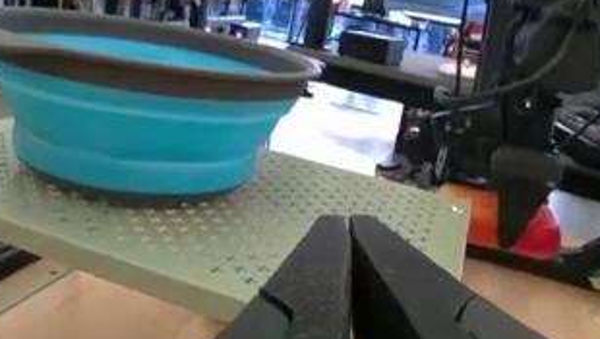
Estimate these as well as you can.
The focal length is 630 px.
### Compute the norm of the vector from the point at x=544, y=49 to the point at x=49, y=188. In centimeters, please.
39

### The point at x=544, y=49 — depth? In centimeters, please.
50

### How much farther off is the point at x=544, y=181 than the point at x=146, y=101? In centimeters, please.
26

